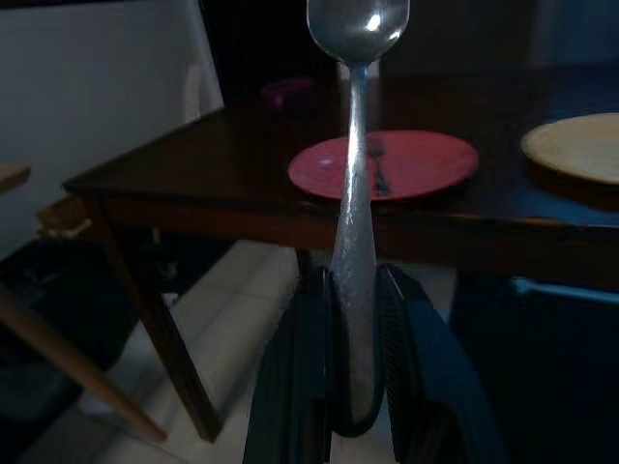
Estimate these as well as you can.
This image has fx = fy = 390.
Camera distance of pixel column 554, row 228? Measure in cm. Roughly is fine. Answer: roughly 33 cm
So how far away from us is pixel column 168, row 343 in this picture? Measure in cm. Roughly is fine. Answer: roughly 77 cm
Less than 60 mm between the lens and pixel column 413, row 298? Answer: no
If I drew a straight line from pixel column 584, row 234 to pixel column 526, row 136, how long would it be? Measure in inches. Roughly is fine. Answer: roughly 8 in
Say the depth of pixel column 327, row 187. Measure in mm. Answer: roughly 447 mm
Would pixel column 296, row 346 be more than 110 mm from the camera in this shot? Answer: no
